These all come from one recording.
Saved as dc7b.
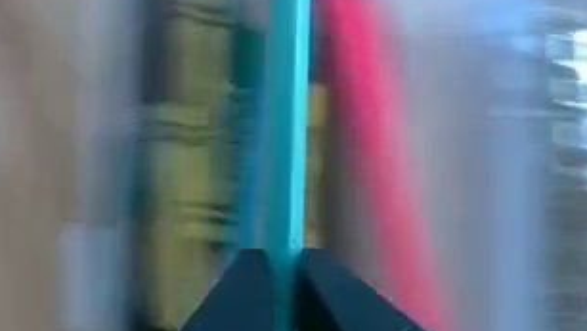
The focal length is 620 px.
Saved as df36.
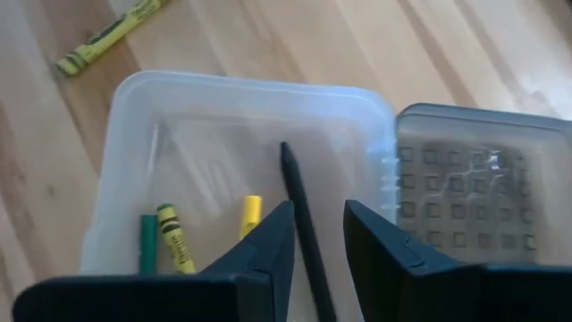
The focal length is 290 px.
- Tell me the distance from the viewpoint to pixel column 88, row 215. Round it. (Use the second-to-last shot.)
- 18 cm.
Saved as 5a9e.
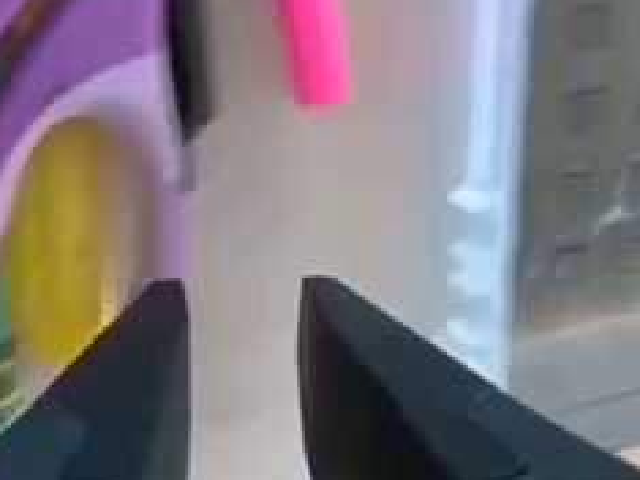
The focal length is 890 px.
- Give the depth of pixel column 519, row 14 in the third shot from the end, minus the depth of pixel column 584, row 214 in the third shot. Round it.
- 5 cm.
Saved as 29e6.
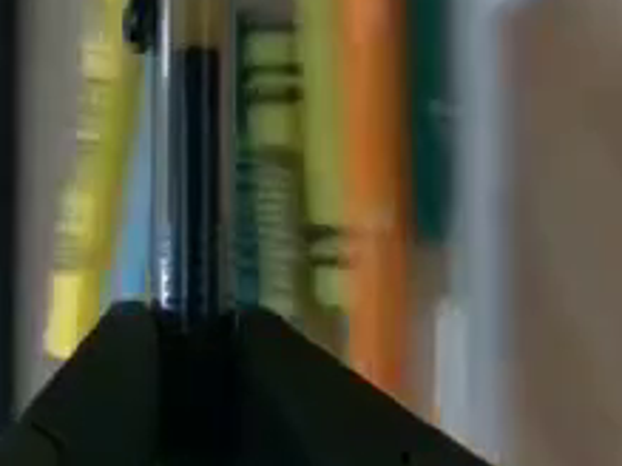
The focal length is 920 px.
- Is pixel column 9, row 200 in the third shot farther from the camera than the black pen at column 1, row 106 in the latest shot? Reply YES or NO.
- NO.
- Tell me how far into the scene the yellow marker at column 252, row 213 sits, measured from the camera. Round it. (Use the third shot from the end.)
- 16 cm.
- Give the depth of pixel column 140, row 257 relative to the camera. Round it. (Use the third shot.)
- 13 cm.
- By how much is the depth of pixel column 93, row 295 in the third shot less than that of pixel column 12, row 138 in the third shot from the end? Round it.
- 3 cm.
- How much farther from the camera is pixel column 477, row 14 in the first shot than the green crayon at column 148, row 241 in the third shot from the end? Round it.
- 10 cm.
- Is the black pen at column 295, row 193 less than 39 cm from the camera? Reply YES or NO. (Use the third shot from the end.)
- YES.
